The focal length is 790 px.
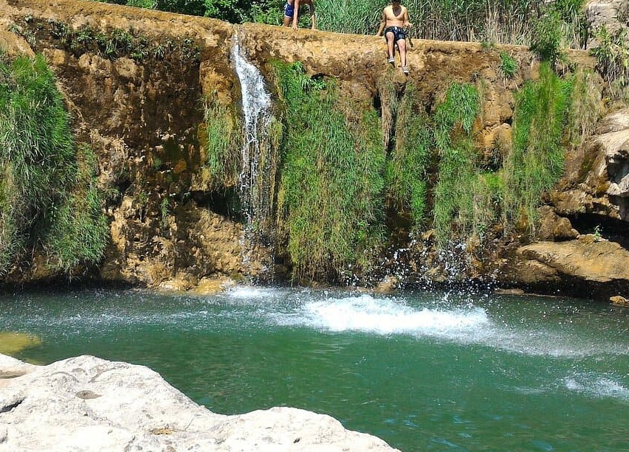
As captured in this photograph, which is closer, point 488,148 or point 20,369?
point 20,369

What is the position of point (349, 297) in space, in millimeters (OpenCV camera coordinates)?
(484, 986, 10943)

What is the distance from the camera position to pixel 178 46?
1157 cm

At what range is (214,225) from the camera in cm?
1183

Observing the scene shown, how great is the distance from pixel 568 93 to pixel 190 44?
5912 millimetres

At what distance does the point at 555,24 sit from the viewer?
13.3m

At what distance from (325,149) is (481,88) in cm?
273

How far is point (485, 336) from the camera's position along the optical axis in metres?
8.97

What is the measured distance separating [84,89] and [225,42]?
7.30ft

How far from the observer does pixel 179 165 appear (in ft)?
37.8

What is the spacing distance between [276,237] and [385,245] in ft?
5.52

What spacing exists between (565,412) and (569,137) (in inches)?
261

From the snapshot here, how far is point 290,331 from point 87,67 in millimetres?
4981

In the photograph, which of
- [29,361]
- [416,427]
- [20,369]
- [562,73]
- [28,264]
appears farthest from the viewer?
[562,73]

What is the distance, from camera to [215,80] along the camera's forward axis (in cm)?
1170

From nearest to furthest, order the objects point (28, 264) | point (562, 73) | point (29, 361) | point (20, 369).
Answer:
point (20, 369) → point (29, 361) → point (28, 264) → point (562, 73)

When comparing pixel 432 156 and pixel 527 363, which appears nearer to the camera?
pixel 527 363

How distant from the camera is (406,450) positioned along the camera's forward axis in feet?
18.4

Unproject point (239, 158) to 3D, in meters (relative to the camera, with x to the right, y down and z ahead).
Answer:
(-1.11, -1.00, 11.66)

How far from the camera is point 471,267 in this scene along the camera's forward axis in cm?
1204

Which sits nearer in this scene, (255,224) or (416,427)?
(416,427)

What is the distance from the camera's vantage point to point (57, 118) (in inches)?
418

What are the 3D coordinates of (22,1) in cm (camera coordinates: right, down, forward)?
(-403, -311, 1079)
